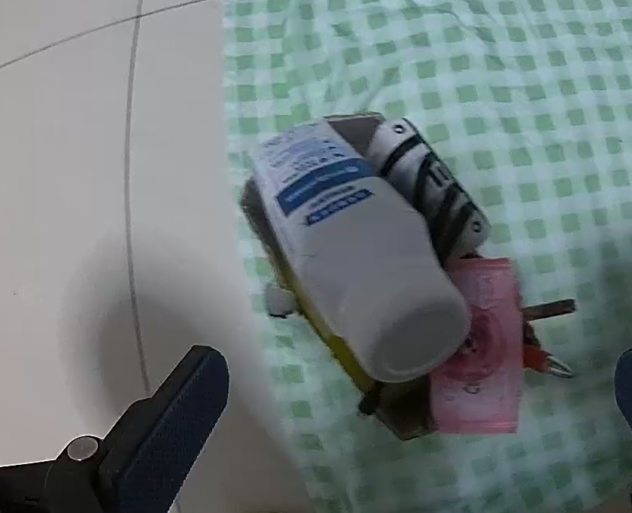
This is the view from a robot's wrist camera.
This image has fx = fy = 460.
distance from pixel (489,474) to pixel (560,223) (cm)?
Straight line: 19.2 centimeters.

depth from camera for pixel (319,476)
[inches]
12.6 inches, roughly.

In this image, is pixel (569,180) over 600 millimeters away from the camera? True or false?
false

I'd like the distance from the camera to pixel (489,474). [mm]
Maybe 289 millimeters.

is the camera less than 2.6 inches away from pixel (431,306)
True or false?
false

